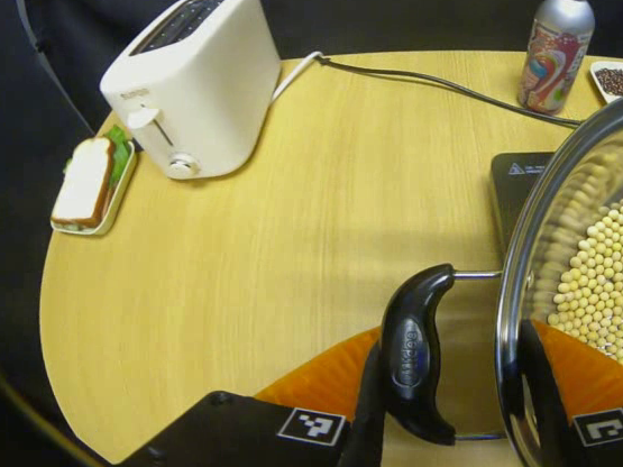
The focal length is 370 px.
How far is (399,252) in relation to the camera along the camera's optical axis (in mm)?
284

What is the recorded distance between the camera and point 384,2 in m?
0.408

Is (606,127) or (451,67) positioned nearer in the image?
(606,127)

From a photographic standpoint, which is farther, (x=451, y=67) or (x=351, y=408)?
(x=451, y=67)

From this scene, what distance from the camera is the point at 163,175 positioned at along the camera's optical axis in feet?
1.328

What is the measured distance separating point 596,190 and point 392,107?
26.8 centimetres

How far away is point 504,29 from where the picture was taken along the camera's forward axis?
1.314 ft

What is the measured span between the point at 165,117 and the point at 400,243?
0.847 ft

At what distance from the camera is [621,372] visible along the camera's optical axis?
7.2 cm

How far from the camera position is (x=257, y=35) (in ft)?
1.217

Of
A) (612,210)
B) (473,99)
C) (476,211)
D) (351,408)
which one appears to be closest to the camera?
(351,408)

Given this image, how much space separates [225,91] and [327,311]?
0.243 metres

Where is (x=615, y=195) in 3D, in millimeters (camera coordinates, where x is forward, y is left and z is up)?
(142, -162, 18)

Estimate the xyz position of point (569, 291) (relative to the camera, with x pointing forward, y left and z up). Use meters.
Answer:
(0.145, -0.125, -0.039)

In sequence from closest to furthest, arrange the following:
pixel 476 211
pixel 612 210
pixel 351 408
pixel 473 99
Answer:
pixel 351 408 < pixel 612 210 < pixel 476 211 < pixel 473 99

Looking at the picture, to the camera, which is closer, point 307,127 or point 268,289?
point 268,289

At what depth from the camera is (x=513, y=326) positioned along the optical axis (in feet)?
0.349

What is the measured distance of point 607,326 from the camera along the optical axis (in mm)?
130

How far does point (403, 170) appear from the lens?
0.319 metres

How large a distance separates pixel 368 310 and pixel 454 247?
0.090 metres

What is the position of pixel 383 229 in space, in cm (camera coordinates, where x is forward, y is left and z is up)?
(29.8, -6.0, 0.4)

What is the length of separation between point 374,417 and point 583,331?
121mm

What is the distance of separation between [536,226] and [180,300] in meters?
0.310
